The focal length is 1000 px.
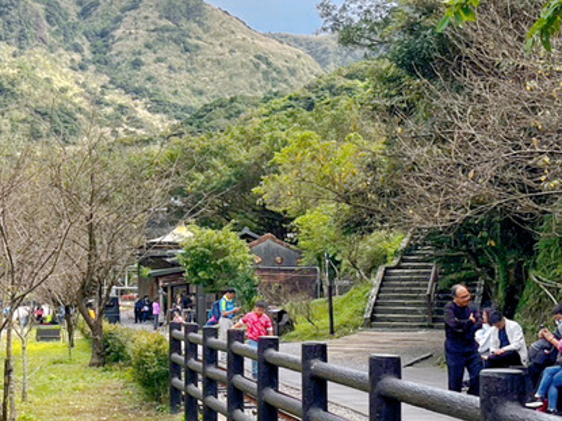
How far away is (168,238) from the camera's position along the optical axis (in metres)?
38.5

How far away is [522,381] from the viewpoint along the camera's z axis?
13.5 feet

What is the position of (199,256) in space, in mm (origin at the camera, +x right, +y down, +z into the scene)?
(-2504, 1406, 30808)

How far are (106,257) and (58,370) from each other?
287 centimetres

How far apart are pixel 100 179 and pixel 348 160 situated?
6247mm

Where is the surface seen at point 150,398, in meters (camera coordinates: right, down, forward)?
(-1.96, 2.82, 15.10)

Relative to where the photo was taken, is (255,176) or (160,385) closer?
(160,385)

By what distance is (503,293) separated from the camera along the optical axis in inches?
858

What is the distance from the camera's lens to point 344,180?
72.8 feet

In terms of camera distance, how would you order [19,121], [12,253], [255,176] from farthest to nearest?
[19,121], [255,176], [12,253]

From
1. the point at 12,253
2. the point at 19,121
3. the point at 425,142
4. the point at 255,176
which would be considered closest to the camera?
the point at 12,253

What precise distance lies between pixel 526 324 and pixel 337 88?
41127mm

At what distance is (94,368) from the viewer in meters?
21.4

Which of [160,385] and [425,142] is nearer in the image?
[160,385]

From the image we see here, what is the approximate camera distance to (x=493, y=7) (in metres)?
17.4

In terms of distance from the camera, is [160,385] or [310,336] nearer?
[160,385]

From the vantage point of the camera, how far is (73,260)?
2205 cm

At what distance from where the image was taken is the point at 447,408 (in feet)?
15.9

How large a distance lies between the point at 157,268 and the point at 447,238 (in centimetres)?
1937

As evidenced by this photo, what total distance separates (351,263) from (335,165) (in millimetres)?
14681

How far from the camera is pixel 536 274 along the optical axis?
19.8m

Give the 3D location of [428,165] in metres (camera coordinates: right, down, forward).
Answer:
(2.34, -0.74, 16.76)

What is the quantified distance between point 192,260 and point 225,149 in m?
17.7
